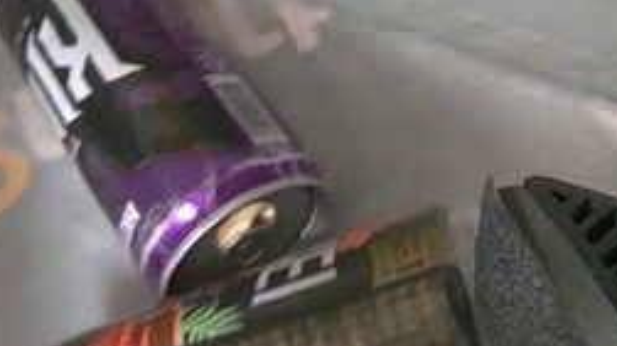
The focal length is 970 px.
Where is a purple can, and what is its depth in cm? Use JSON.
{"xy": [210, 192], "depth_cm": 24.2}
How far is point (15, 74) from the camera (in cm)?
33.6
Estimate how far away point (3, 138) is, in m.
0.327
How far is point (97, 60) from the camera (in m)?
0.273
